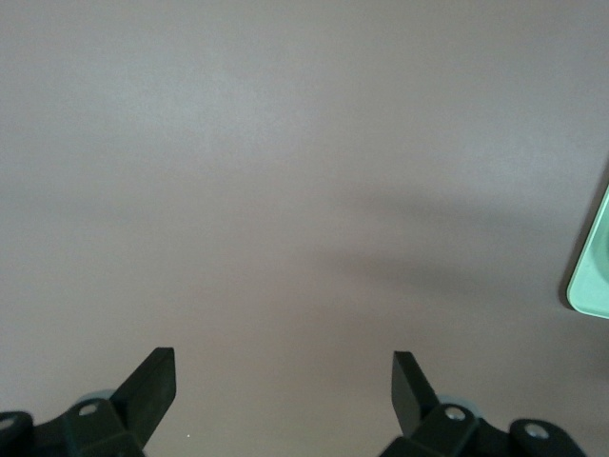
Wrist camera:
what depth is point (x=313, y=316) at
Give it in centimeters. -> 57 centimeters.
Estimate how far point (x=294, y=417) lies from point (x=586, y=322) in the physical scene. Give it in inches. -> 19 inches.
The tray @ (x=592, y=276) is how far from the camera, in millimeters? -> 538 millimeters.
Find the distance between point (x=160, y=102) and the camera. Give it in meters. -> 0.51 meters.
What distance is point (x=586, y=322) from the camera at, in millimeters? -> 561 millimeters.
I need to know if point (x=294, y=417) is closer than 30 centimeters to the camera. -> No.
